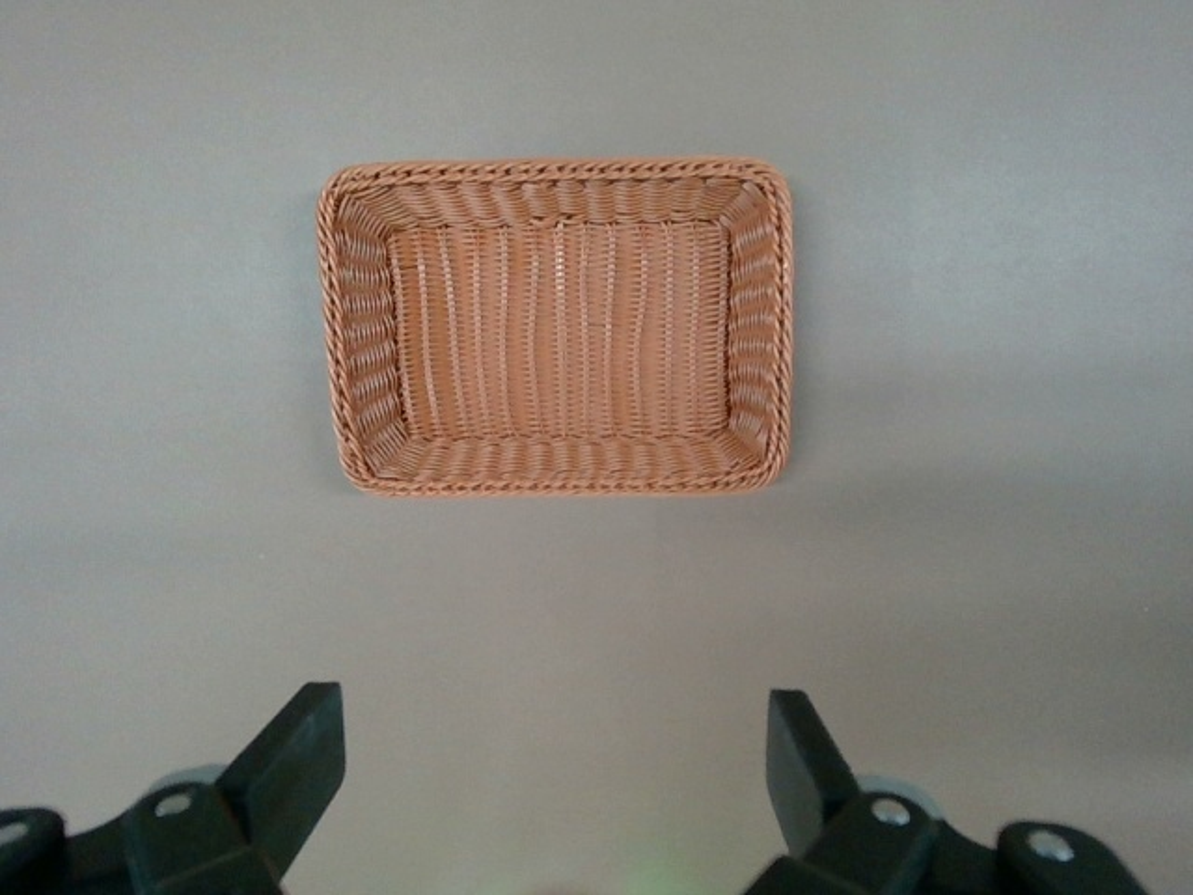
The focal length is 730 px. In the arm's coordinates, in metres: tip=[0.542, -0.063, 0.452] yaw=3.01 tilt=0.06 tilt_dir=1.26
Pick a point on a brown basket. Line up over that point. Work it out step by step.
Brown basket: pixel (560, 174)
Spot straight below the gripper: (595, 455)
Offset right in the picture: about -0.020 m
Offset up in the picture: about 0.210 m
Picture right, in the arm's axes = (cos(yaw), sin(yaw)) = (cos(3.01), sin(3.01)) = (-0.991, 0.131)
Picture up, in the arm's axes = (-sin(yaw), cos(yaw)) = (-0.131, -0.991)
Move = offset right * picture right + offset up * picture up = -0.020 * (-0.991, 0.131) + 0.210 * (-0.131, -0.991) = (-0.008, -0.211) m
Target = tip + move = (0.542, -0.063) + (-0.008, -0.211) = (0.534, -0.274) m
Distance to move = sqrt((-0.008)^2 + (-0.211)^2) = 0.211 m
Lined up before moving (within 0.02 m)? 0.211 >= 0.02, so no
